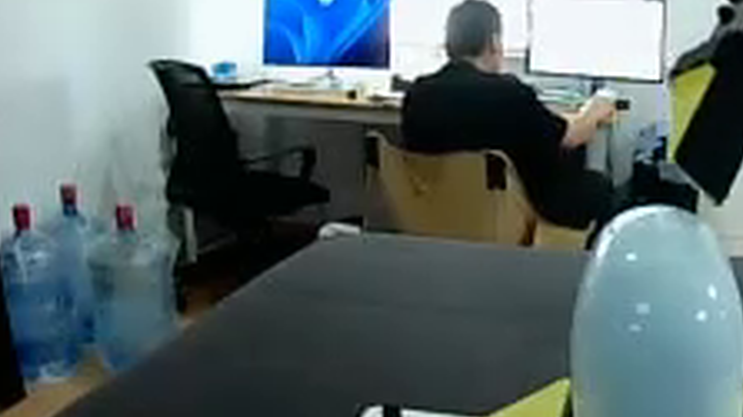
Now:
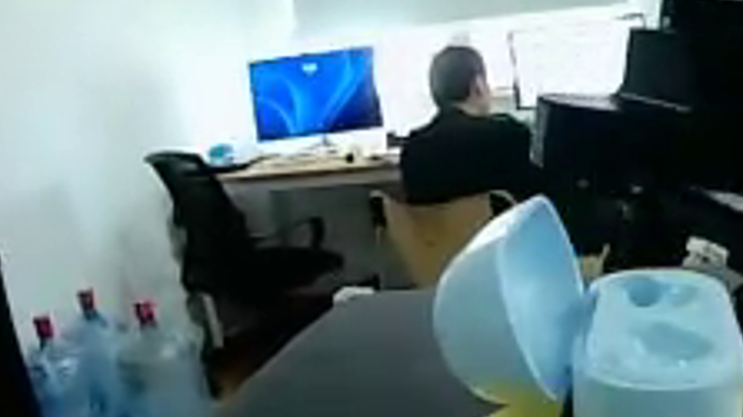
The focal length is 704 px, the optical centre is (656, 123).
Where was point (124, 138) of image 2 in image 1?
[132, 40]
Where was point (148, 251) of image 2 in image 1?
[136, 157]
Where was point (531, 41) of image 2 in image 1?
[551, 7]
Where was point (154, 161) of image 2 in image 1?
[158, 68]
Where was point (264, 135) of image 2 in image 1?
[271, 58]
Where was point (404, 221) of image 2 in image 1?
[398, 166]
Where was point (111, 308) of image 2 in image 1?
[91, 207]
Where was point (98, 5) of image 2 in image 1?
out of view
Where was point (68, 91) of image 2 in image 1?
out of view
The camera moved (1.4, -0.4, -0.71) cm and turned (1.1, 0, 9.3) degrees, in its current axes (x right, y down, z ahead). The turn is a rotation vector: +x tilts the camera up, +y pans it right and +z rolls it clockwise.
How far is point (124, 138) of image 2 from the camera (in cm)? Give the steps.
Match in image 1: (132, 40)
Lens distortion: too large to triangulate
Estimated depth ≈ 203.7 cm
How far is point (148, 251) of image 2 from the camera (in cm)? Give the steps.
Match in image 1: (136, 157)
Lens distortion: too large to triangulate
Estimated depth ≈ 209.3 cm
